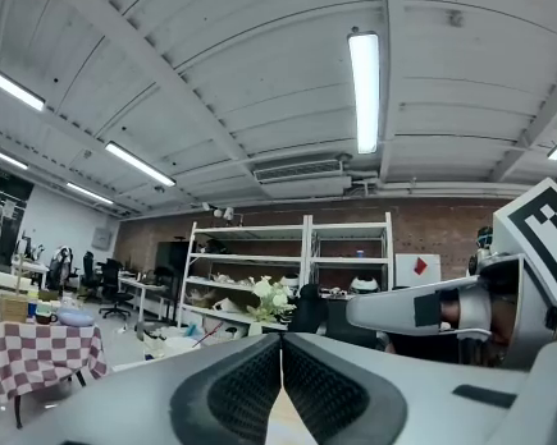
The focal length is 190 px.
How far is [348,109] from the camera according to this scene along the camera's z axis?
186.9 cm

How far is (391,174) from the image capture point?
9.057 ft

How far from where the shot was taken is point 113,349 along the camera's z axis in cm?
161.9

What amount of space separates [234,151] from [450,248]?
129.81 inches

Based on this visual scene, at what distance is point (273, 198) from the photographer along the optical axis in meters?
3.37

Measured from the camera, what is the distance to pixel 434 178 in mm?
2591

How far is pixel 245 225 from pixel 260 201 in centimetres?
54.1

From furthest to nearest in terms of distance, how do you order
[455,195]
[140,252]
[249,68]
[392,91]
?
[140,252] → [455,195] → [249,68] → [392,91]

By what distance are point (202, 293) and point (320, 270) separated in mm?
1873

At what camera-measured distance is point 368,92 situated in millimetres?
1272

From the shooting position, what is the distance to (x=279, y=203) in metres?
3.47

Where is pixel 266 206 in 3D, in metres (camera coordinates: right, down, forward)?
(-0.211, -0.297, 3.542)

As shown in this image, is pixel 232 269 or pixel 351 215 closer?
pixel 351 215

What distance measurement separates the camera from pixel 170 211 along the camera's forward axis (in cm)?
443.3

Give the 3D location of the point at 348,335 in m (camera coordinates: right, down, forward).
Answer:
(0.650, 1.031, 1.532)

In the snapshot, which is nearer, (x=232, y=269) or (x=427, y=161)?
(x=427, y=161)

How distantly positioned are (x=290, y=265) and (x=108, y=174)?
13.693ft

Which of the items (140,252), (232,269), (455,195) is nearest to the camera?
(455,195)

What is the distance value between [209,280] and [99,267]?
4.07m

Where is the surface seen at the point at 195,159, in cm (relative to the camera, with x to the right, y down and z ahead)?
(-133.7, -104.1, 294.2)

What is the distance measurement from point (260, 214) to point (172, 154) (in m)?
1.82

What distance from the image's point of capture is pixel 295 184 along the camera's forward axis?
2840 millimetres

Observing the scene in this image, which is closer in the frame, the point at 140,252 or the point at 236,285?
the point at 236,285
